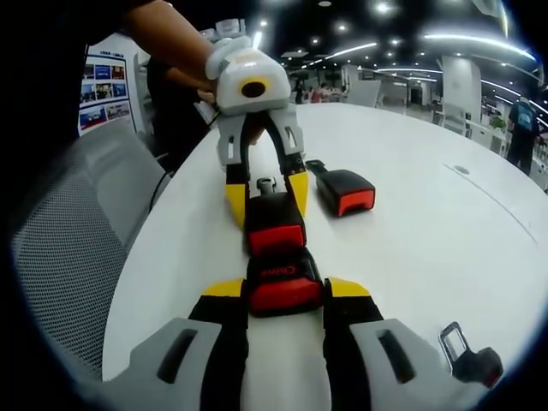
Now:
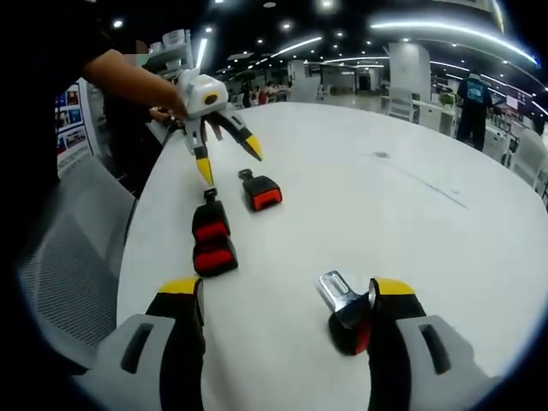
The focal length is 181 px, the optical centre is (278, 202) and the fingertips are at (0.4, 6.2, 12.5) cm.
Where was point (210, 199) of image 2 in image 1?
[264, 191]
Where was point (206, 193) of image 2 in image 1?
[260, 183]
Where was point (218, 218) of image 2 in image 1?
[289, 219]
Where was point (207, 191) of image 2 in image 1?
[261, 180]
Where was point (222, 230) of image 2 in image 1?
[296, 238]
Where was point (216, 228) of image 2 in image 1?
[287, 234]
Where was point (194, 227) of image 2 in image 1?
[249, 226]
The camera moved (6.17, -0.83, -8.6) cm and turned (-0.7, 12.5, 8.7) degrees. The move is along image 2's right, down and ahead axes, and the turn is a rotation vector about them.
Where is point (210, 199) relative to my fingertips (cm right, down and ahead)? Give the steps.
Same point in image 1: (264, 191)
Lens distortion: too large to triangulate
Estimated depth ≈ 32.2 cm
Right of the camera ≈ -12.8 cm
Down from the camera ≈ -0.4 cm
From the fingertips = (right, down, depth) - fingertips = (-12.8, -0.4, 32.2) - (0.4, 6.2, 12.5) = (-13.2, -6.6, 19.7) cm
Would closing now pinch that exact spot? no
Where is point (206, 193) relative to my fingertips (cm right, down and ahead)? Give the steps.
Same point in image 1: (260, 183)
Lens distortion: too large to triangulate
Estimated depth ≈ 33.1 cm
Right of the camera ≈ -13.9 cm
Down from the camera ≈ -1.6 cm
From the fingertips = (right, down, depth) - fingertips = (-13.9, -1.6, 33.1) - (0.4, 6.2, 12.5) = (-14.3, -7.8, 20.6) cm
Would closing now pinch that exact spot? no
